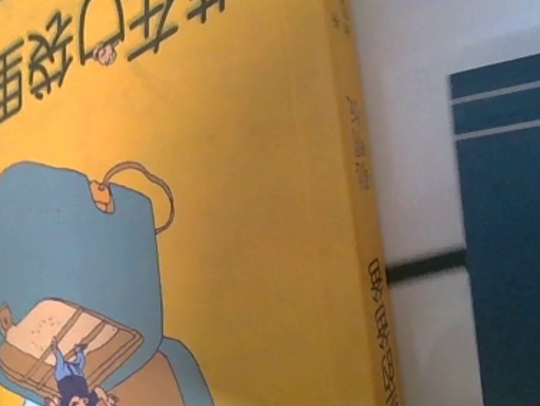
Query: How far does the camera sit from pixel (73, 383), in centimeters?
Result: Pixel (73, 383) sits about 11.5 cm away.
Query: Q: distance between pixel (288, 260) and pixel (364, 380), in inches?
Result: Best guess: 0.9 in.
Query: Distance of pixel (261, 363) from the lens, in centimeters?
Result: About 9.5 cm from the camera.
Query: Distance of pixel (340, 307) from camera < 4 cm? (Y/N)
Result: N
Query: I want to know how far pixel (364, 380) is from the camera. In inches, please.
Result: That's 3.5 in.
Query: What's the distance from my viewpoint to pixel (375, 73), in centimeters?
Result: I'd estimate 10.7 cm.
